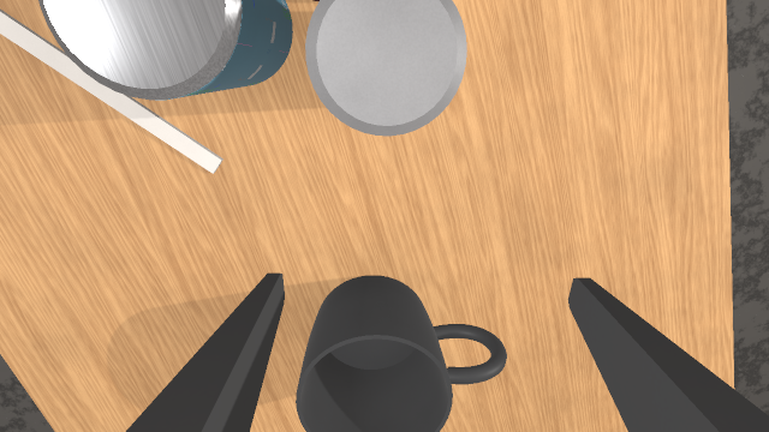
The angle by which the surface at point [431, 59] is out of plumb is 90 degrees.
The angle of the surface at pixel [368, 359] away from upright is 90 degrees.
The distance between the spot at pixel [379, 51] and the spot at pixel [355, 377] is 26 cm.
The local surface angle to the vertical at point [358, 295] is 3 degrees.
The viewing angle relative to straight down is 19 degrees.
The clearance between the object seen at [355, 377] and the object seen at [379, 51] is 11 cm.
